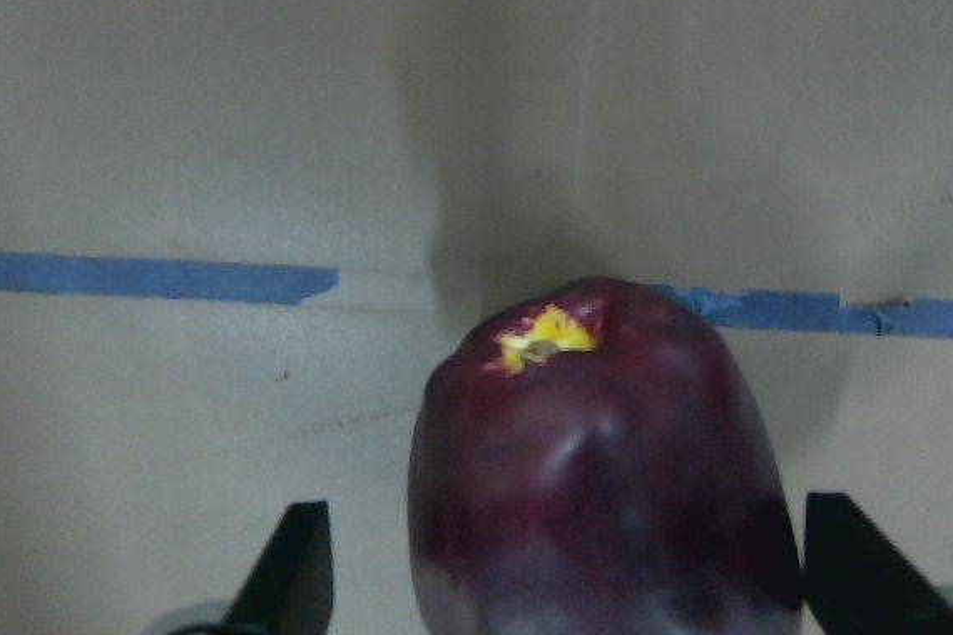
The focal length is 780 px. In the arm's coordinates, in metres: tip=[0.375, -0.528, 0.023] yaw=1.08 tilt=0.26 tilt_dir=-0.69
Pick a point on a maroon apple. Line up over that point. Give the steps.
Maroon apple: at (596, 493)
Where the gripper would land: (559, 432)
Gap right in the image ≈ 0.005 m
Gap up in the image ≈ 0.027 m (as if seen from straight overhead; perspective puts the point's pixel below the landing spot)
Image right, in the arm's axes = (cos(yaw), sin(yaw)) = (cos(1.08), sin(1.08)) = (0.471, 0.882)
Image up, in the arm's axes = (-sin(yaw), cos(yaw)) = (-0.882, 0.471)
Move = gap right * image right + gap up * image up = 0.005 * (0.471, 0.882) + 0.027 * (-0.882, 0.471) = (-0.021, 0.017) m
Goal = tip + move = (0.375, -0.528) + (-0.021, 0.017) = (0.354, -0.511) m
Distance to move = sqrt((-0.021)^2 + 0.017^2) = 0.027 m
Already lined up (within 0.02 m)? 0.027 >= 0.02, so no
